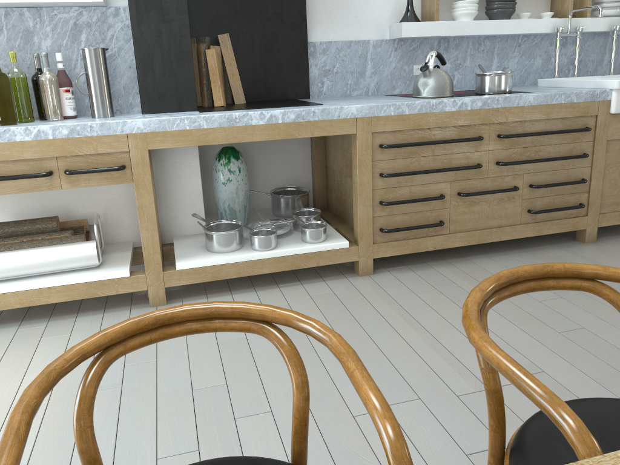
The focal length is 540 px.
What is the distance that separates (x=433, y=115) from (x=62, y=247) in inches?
80.8

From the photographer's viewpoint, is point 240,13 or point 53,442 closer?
point 53,442

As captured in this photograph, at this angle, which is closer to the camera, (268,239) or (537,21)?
(268,239)

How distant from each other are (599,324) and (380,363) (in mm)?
1047

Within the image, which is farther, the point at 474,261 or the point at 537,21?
the point at 537,21

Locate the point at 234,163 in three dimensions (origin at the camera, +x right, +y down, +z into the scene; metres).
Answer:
(-0.46, -0.32, 3.25)

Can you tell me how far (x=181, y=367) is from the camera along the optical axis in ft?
7.23

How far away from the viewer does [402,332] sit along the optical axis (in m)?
2.41

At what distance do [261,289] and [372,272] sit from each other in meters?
0.64

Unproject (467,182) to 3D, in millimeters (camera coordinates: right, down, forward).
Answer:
(913, -197, 3119)

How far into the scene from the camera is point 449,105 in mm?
2956

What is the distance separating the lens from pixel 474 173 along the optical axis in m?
3.12

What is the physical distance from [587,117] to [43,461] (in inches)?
128

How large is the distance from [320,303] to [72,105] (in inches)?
63.9

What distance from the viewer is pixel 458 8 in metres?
3.66

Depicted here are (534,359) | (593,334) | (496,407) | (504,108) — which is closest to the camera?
(496,407)

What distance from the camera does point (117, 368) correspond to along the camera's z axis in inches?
87.3

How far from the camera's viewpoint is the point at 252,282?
306cm

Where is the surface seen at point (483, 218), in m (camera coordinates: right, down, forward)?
(1.04, 0.01, 3.21)

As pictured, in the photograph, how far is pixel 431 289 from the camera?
2851 mm

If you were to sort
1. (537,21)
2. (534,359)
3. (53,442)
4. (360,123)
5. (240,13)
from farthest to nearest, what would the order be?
(537,21)
(240,13)
(360,123)
(534,359)
(53,442)

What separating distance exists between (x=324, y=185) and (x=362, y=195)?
884 millimetres

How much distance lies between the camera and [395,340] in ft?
7.68
